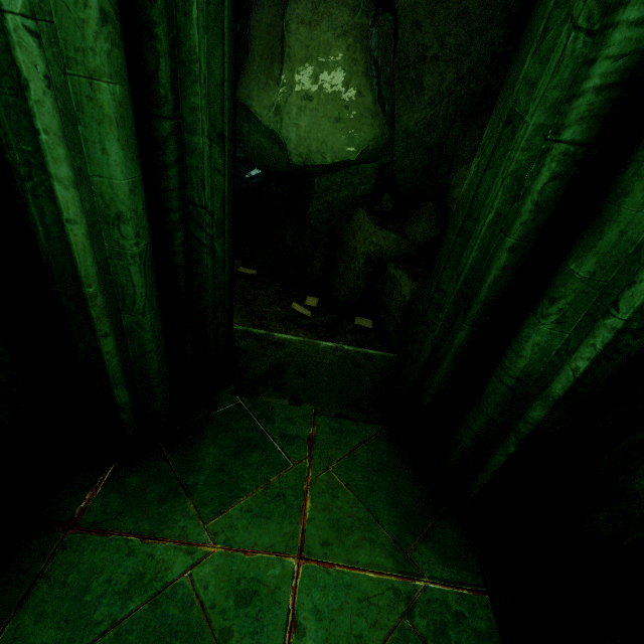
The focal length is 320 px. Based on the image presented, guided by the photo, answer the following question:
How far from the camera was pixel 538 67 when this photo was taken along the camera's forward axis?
1.22 m

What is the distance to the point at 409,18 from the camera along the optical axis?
22.1 ft

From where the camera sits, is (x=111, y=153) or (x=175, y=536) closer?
(x=111, y=153)

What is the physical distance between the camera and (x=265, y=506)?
1679 mm

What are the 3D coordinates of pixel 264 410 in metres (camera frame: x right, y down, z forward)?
(-0.39, 0.60, 2.18)

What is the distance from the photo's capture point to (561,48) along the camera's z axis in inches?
45.2

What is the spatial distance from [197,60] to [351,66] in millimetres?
6881

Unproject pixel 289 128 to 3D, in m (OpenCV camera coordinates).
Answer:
(-0.76, -4.50, 7.48)

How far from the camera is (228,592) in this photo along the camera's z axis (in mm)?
1363

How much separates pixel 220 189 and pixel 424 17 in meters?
8.08

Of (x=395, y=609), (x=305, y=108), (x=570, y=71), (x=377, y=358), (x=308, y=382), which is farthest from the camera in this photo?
(x=305, y=108)

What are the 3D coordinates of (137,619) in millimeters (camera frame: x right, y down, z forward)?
(-718, 1156, 1252)

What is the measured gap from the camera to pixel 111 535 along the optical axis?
145 centimetres

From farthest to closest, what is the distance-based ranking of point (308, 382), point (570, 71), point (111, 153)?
point (308, 382), point (570, 71), point (111, 153)

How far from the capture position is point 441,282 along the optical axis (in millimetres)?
1751

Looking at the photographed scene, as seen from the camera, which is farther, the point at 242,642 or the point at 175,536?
the point at 175,536

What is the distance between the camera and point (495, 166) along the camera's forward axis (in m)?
1.41

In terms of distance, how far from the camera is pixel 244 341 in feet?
8.91

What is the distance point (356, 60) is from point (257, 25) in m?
2.30

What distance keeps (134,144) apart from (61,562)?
1693 mm

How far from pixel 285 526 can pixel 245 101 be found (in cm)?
860

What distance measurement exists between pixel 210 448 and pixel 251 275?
334 inches

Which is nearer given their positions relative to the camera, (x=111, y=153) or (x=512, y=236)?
(x=111, y=153)
